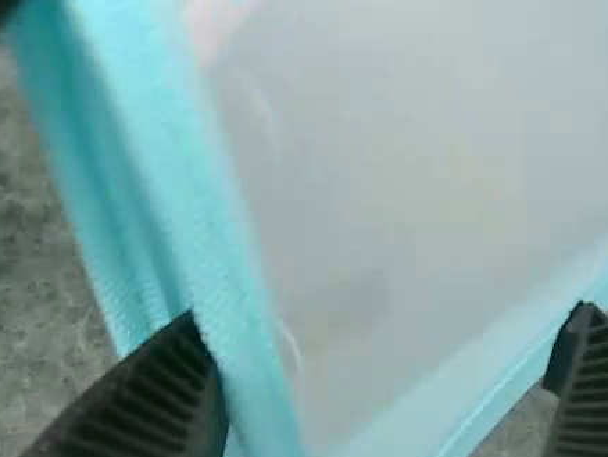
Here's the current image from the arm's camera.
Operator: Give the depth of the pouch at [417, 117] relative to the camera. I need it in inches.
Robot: 7.7in.
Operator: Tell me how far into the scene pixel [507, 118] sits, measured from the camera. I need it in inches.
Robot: 8.3in.
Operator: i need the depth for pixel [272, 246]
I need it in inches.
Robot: 7.3in.
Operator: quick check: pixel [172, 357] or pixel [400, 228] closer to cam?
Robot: Pixel [172, 357].
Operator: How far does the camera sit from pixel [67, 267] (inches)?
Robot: 8.4in.
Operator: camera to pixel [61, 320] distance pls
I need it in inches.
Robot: 8.4in.
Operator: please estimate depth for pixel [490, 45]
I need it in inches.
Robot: 8.0in.
